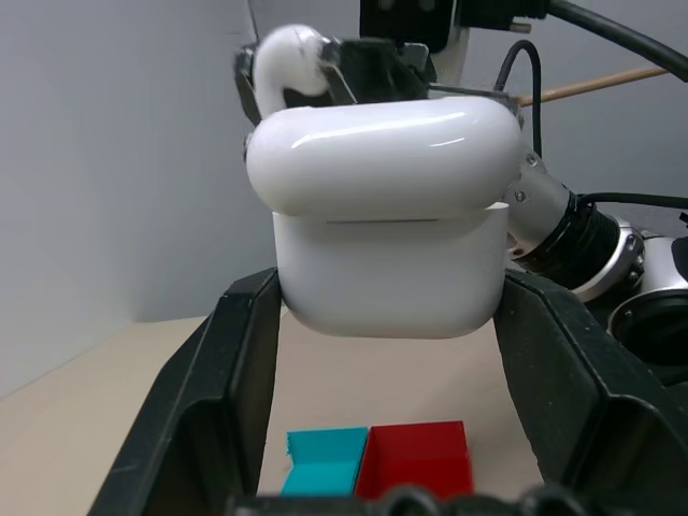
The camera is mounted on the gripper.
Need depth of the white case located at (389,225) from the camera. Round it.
Depth: 8 centimeters.
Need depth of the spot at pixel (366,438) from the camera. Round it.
Depth: 32 centimeters.
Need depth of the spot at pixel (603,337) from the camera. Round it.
Depth: 7 centimeters.
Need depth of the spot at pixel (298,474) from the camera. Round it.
Depth: 33 centimeters.
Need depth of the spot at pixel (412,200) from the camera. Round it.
Depth: 7 centimeters.
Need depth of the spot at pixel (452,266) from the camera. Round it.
Depth: 8 centimeters.
